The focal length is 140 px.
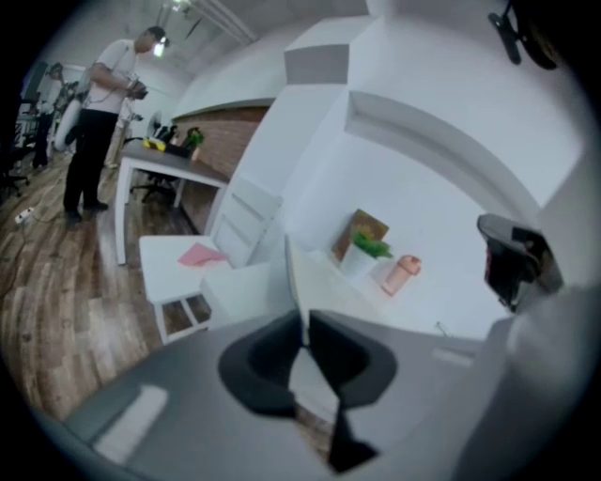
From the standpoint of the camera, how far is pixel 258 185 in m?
0.647

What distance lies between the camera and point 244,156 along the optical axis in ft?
2.322

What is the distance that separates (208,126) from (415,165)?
2261mm

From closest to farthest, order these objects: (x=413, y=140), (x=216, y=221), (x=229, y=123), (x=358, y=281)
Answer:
(x=358, y=281)
(x=413, y=140)
(x=216, y=221)
(x=229, y=123)

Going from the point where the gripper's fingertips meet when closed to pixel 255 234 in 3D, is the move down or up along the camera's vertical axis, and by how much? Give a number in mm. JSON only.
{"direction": "up", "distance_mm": 83}

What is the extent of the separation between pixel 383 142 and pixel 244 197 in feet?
2.421

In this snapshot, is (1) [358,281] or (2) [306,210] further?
(2) [306,210]

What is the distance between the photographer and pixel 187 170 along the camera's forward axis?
0.722 meters

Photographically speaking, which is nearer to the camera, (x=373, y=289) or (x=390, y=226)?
(x=373, y=289)

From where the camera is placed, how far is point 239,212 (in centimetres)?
67.7

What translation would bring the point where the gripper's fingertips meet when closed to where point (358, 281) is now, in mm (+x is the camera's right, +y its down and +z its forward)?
(175, 78, 322)

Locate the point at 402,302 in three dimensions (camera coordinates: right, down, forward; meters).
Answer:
(0.449, 0.274, 0.527)

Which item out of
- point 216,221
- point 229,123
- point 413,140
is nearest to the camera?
point 413,140

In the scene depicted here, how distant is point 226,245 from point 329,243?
570mm

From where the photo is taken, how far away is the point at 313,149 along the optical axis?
1.839ft

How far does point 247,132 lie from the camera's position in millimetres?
991

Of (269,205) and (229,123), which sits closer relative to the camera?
(269,205)

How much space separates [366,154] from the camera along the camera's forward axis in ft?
1.947

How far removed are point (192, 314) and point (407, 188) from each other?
1.438 meters

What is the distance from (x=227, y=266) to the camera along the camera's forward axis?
68.9 cm

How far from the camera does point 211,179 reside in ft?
2.869

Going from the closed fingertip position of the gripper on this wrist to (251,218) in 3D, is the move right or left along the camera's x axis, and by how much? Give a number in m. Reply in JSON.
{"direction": "left", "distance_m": 0.246}

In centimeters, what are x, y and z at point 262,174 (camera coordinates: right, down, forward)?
(-19.1, -32.5, 63.9)

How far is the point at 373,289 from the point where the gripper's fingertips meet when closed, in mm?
460

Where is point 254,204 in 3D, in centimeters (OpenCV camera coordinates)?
(-22.0, -16.9, 62.2)

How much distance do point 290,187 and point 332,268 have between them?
39.3cm

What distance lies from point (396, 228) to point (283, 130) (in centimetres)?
70.5
